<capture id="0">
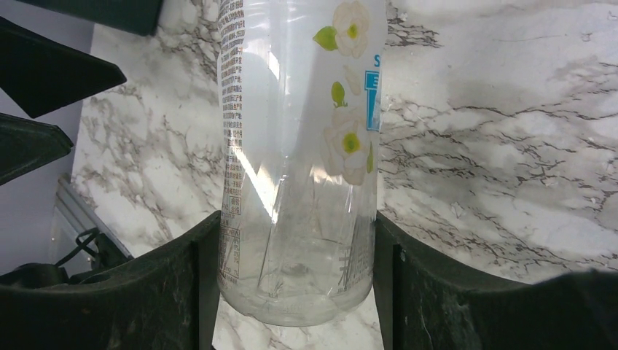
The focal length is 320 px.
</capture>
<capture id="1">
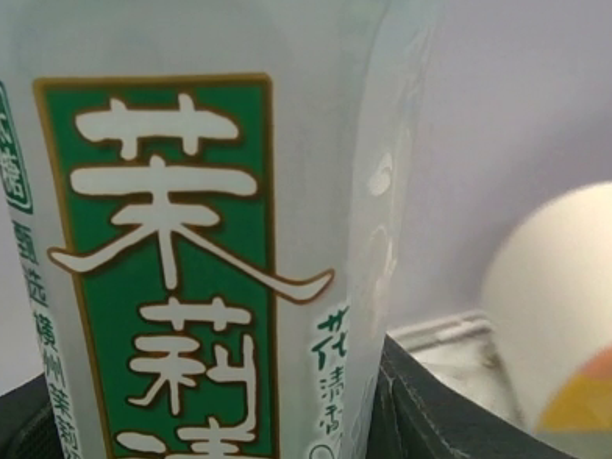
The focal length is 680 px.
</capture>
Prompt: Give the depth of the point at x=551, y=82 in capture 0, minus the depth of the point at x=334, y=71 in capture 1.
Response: 12.7 centimetres.

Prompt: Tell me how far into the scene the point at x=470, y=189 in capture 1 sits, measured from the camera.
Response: ~67.3 centimetres.

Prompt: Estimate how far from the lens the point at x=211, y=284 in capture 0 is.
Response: ~11.5 centimetres.

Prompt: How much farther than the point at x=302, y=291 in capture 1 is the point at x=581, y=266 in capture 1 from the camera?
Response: ~52.8 centimetres.

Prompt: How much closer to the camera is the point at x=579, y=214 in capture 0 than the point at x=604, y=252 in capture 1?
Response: 41.0 centimetres.

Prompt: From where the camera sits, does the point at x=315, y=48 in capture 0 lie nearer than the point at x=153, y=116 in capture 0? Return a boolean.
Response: True

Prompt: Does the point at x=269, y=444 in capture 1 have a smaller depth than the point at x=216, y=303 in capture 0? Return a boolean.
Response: True

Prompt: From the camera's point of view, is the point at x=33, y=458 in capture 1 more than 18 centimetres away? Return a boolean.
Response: False

